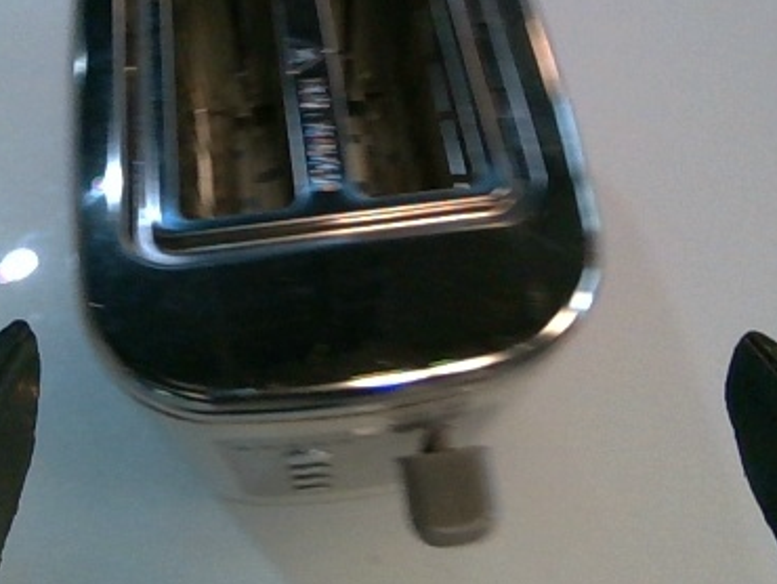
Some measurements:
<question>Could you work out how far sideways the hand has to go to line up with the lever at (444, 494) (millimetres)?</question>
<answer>right: 31</answer>
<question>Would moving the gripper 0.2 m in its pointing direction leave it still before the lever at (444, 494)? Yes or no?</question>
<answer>No</answer>
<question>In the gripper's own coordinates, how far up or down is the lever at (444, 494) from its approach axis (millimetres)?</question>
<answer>down: 139</answer>
